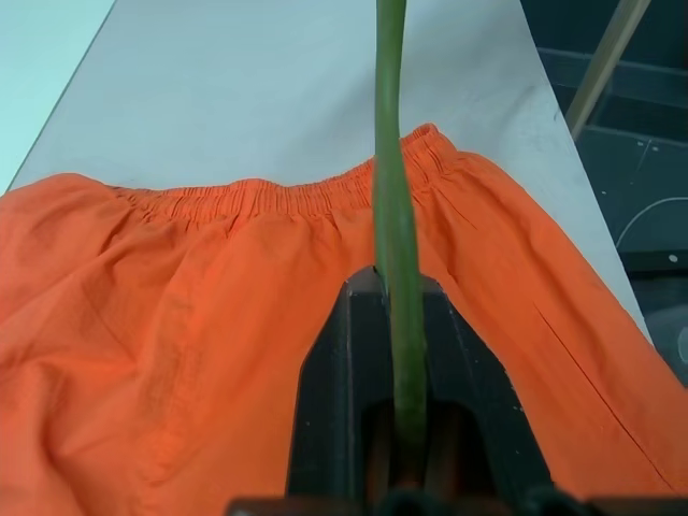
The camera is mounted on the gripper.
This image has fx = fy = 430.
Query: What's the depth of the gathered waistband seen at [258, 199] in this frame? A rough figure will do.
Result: The gathered waistband seen at [258, 199] sits about 24 centimetres away.
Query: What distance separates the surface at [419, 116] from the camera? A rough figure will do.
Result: Somewhere near 30 centimetres.
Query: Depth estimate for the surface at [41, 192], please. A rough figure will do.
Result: It's about 23 centimetres away.
